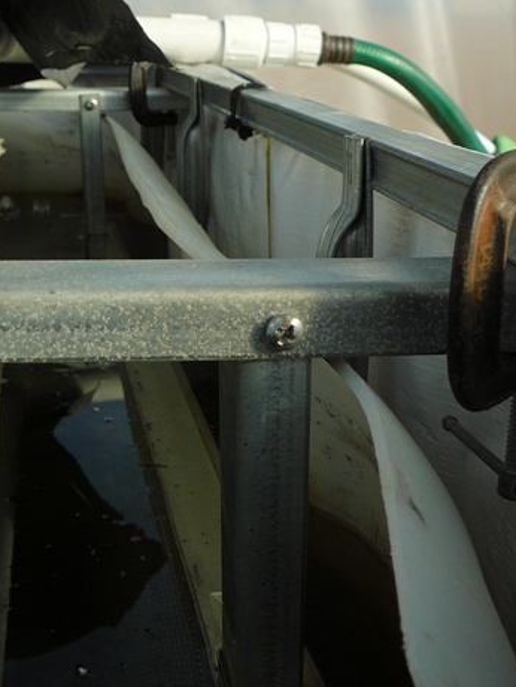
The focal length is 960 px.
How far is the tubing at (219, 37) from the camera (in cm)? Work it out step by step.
Opposite edges: (146, 35), (323, 35)
Actual size ~ 19.5 cm
Size in the image = 323 - 146 = 177 px
Distance from the camera = focal length * actual size / size in the image = 960 * 19.5 / 177 = 105.8 cm
